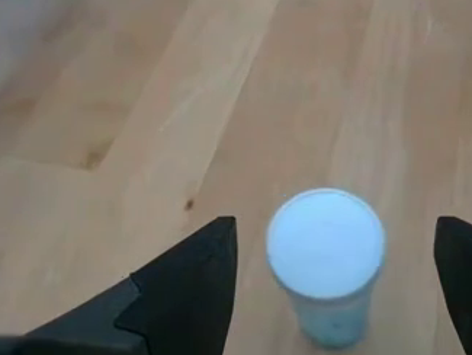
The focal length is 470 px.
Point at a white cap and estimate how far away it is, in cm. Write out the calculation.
Location: (326, 237)
Edge pixels: (267, 244), (384, 244)
Span in pixels = 384 - 267 = 117 px
Real span ≈ 2.6 cm
Depth = focal length × real span / span in pixels = 470 × 2.6 / 117 = 10.4 cm
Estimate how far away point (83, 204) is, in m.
0.18
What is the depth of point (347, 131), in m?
0.19
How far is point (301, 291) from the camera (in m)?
0.10
